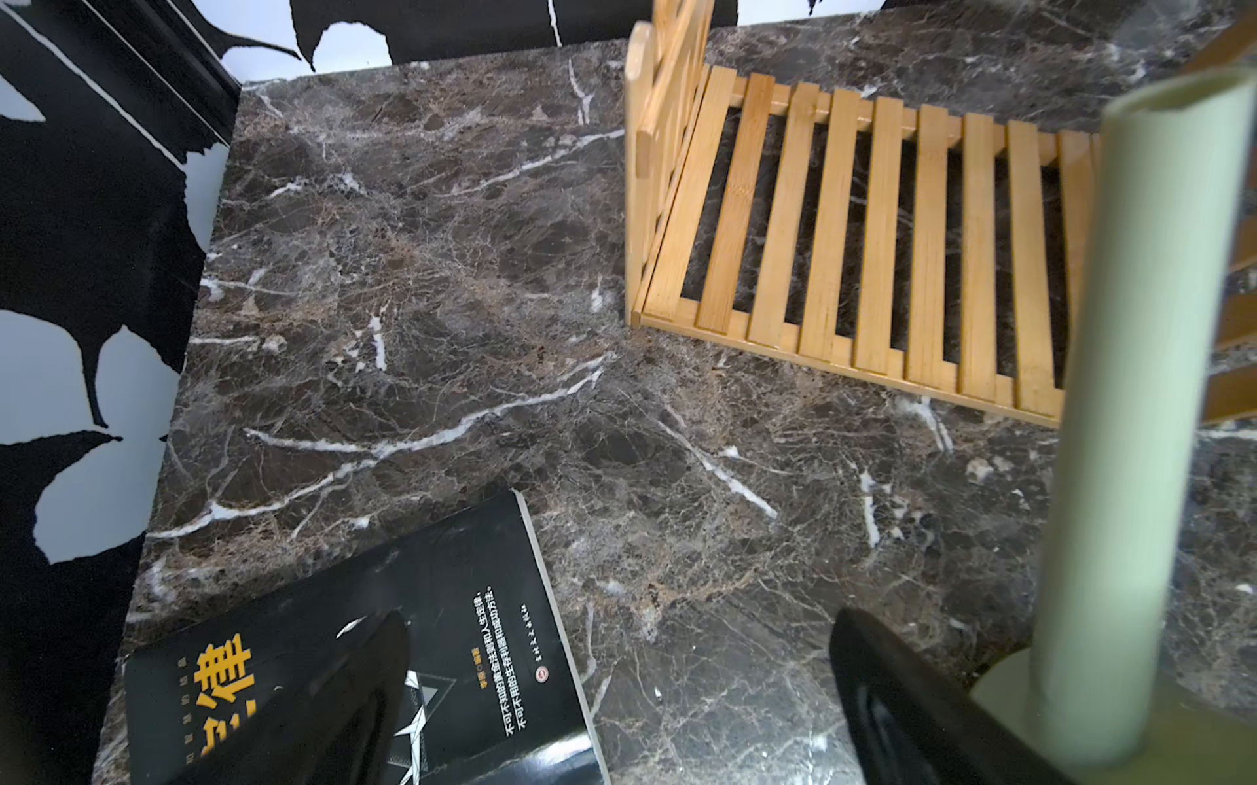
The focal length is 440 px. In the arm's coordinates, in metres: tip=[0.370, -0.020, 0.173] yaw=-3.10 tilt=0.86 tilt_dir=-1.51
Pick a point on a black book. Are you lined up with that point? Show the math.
Black book: pixel (477, 612)
Where the gripper would land if lowered straight down: (625, 595)
Gap right in the picture: about -0.075 m
Gap up in the picture: about -0.006 m
Picture right, in the arm's axes = (cos(yaw), sin(yaw)) = (cos(-3.10), sin(-3.10)) = (-0.999, -0.042)
Picture up, in the arm's axes = (-sin(yaw), cos(yaw)) = (0.042, -0.999)
Move = gap right * picture right + gap up * picture up = -0.075 * (-0.999, -0.042) + (-0.006) * (0.042, -0.999) = (0.075, 0.009) m
New position = tip + move = (0.370, -0.020) + (0.075, 0.009) = (0.445, -0.011) m
Distance to move = sqrt(0.075^2 + 0.009^2) = 0.076 m
Lined up (within 0.02 m)? 0.076 >= 0.02, so no
